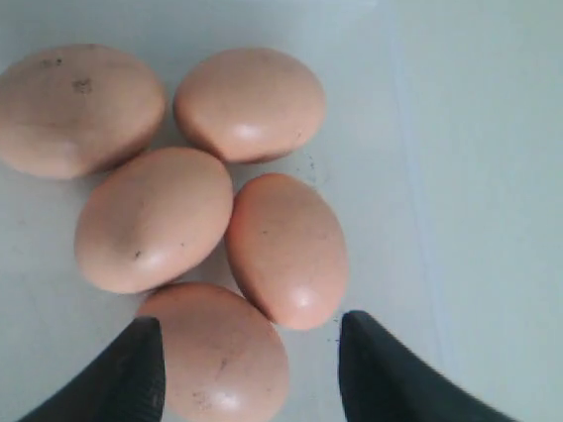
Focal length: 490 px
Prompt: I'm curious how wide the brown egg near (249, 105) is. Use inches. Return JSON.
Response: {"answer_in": 1.5}

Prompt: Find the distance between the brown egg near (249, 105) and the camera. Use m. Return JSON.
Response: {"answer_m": 0.163}

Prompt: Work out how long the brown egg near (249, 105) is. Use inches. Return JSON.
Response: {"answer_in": 2.3}

